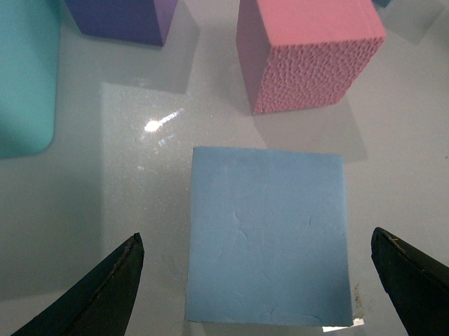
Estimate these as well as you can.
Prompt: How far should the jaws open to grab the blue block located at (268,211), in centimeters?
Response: Width-wise, the blue block located at (268,211) comes in at 5.3 centimeters.

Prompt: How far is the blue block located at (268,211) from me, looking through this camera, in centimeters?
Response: In camera coordinates, the blue block located at (268,211) has a depth of 9.7 centimeters.

